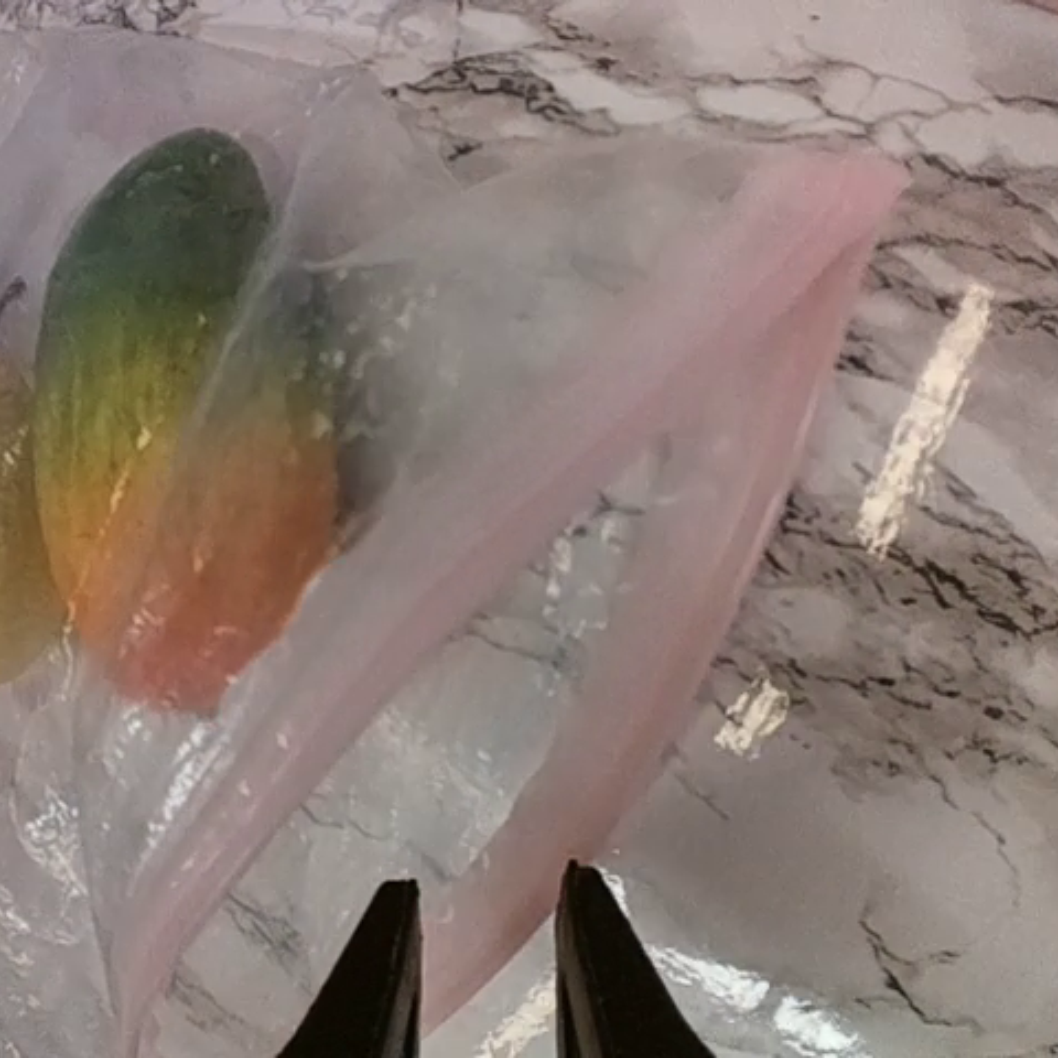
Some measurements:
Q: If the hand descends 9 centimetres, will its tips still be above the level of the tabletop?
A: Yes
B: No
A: B
